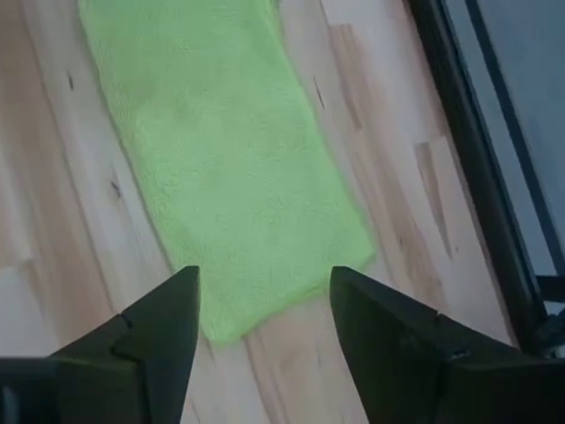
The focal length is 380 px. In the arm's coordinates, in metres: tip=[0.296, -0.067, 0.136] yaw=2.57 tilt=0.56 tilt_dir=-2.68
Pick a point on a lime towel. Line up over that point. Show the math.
Lime towel: at (256, 213)
Going straight down, the gripper lands at: (174, 267)
Offset right in the image ≈ 0.059 m
Offset up in the image ≈ 0.038 m
Image right, in the arm's axes = (cos(yaw), sin(yaw)) = (cos(2.57), sin(2.57)) = (-0.841, 0.541)
Image up, in the arm's axes = (-sin(yaw), cos(yaw)) = (-0.541, -0.841)
Move = offset right × image right + offset up × image up = 0.059 × (-0.841, 0.541) + 0.038 × (-0.541, -0.841) = (-0.070, 0.000) m
Goal = tip + move = (0.296, -0.067) + (-0.070, 0.000) = (0.226, -0.067) m
Length of the move = √((-0.070)² + 0.000²) = 0.070 m
Already lined up (within 0.02 m)? 0.070 ≥ 0.02, so no
